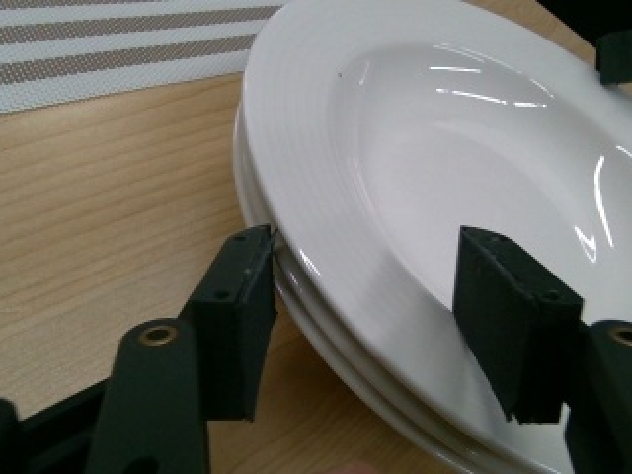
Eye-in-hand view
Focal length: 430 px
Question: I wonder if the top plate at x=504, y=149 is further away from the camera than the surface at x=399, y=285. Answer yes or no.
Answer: Yes

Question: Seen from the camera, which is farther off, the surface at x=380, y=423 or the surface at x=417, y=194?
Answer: The surface at x=417, y=194

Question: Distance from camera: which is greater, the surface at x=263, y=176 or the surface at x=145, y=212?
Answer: The surface at x=145, y=212

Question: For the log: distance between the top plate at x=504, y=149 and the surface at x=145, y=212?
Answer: 15.8 cm

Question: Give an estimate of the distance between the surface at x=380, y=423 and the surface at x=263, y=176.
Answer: 8.9 cm

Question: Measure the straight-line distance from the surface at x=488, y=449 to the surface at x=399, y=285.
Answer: 3.8 cm

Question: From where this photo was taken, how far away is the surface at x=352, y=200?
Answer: 10.4 cm

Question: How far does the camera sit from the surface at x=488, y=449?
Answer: 8.6 cm

